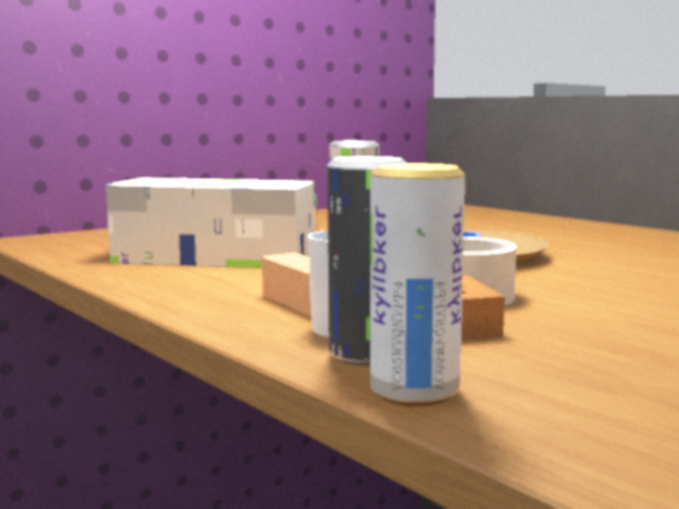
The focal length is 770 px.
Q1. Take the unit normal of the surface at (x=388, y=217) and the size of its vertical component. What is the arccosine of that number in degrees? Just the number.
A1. 90

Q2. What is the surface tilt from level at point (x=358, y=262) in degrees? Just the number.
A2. 90

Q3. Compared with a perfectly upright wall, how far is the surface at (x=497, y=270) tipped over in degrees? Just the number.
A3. 0

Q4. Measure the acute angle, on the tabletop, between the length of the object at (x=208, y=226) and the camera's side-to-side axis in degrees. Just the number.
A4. 11

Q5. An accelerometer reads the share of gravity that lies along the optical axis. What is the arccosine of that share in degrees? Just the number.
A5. 80

